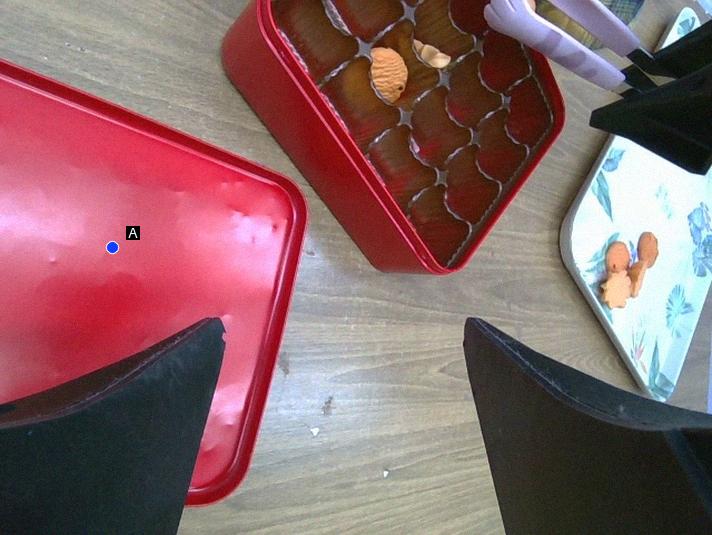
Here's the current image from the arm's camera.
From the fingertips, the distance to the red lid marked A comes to one hundred thirty-five millimetres.
